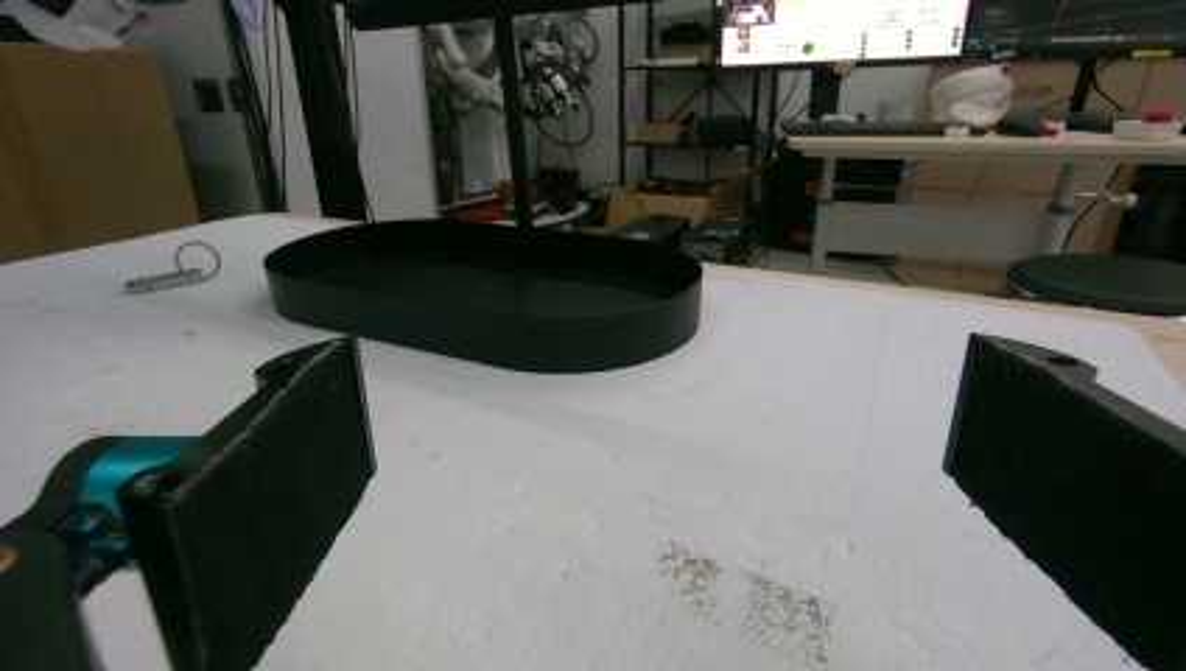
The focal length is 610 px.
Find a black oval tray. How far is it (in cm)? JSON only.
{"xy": [574, 294], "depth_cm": 40.4}
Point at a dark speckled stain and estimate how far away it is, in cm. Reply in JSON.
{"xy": [748, 605], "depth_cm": 16.6}
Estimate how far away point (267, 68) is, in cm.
148.6
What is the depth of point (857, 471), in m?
0.221
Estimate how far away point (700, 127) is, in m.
3.002
